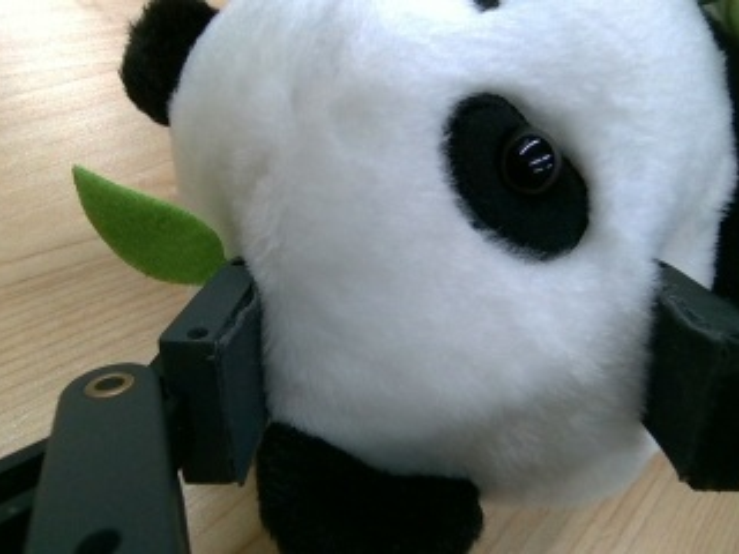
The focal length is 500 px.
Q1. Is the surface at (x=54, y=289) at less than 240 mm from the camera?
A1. yes

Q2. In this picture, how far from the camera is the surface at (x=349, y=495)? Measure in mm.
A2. 92 mm from the camera.

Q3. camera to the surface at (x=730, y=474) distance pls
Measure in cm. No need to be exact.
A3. Around 7 cm.

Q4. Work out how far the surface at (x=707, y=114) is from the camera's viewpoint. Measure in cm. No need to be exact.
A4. Its depth is about 9 cm.

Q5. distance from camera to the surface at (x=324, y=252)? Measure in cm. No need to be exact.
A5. Somewhere near 9 cm.

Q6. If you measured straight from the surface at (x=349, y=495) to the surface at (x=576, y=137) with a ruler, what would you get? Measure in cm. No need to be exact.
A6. Straight line: 8 cm.

